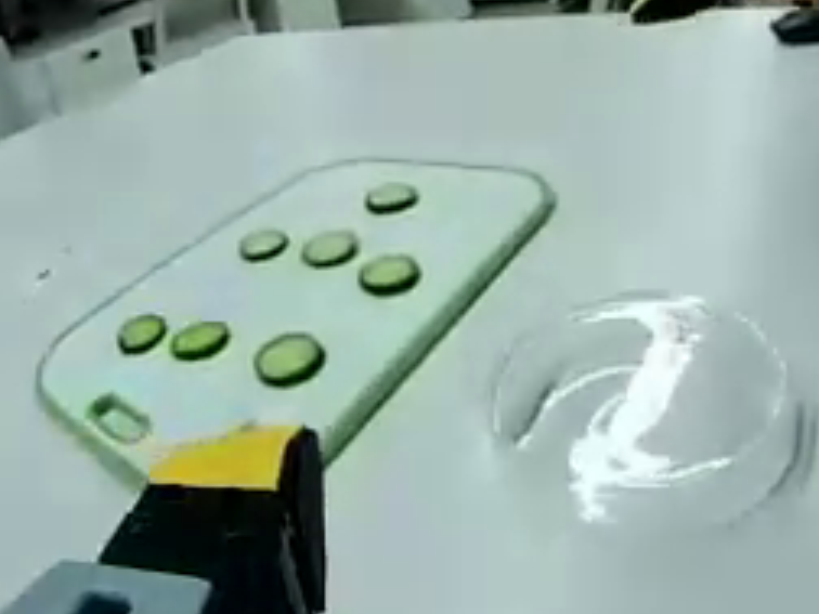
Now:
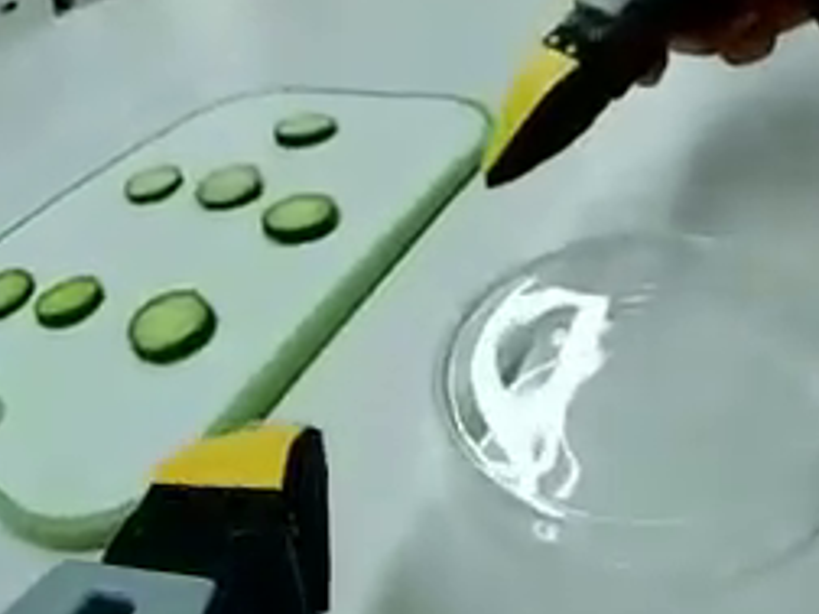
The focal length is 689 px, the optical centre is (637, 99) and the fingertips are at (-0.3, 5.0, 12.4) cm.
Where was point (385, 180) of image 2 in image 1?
[459, 243]
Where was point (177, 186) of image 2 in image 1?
[284, 247]
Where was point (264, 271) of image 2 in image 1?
[362, 318]
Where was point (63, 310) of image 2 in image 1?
[195, 347]
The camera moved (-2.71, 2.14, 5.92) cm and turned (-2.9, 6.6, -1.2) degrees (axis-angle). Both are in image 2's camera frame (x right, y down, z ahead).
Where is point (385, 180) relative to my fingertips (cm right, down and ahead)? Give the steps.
Match in image 1: (459, 243)
Lens distortion: too large to triangulate
Depth ~ 26.9 cm
Right of the camera ~ -10.4 cm
Down from the camera ~ 3.3 cm
From the fingertips = (right, down, depth) - fingertips = (-10.4, 3.3, 26.9) - (-0.3, 5.0, 12.4) = (-10.1, -1.7, 14.5) cm
Between the fingers? no
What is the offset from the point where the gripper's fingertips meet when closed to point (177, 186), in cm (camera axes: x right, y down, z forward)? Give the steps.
Match in image 1: (284, 247)
Lens distortion: too large to triangulate
Depth ~ 26.0 cm
Right of the camera ~ -20.9 cm
Down from the camera ~ 4.0 cm
From the fingertips = (right, down, depth) - fingertips = (-20.9, 4.0, 26.0) - (-0.3, 5.0, 12.4) = (-20.6, -1.0, 13.6) cm
Between the fingers? no
